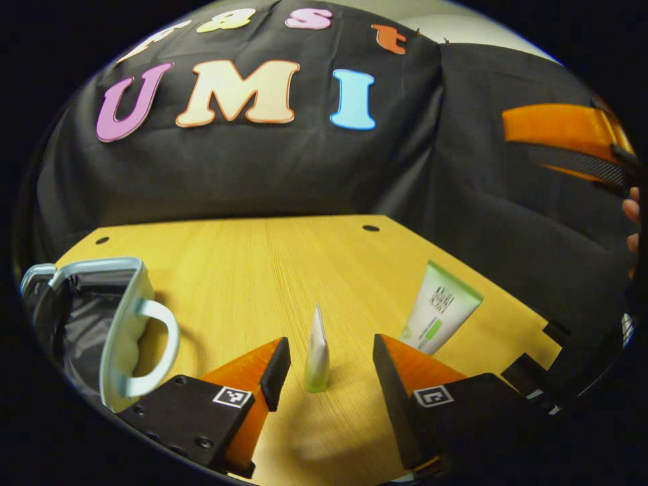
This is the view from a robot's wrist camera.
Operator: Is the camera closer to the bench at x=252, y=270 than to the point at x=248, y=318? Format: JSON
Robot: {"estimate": false}
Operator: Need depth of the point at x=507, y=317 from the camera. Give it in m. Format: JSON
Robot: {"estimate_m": 0.265}
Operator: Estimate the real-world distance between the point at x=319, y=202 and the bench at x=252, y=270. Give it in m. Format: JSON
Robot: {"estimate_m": 0.409}
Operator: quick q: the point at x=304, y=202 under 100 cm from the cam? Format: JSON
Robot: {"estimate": true}
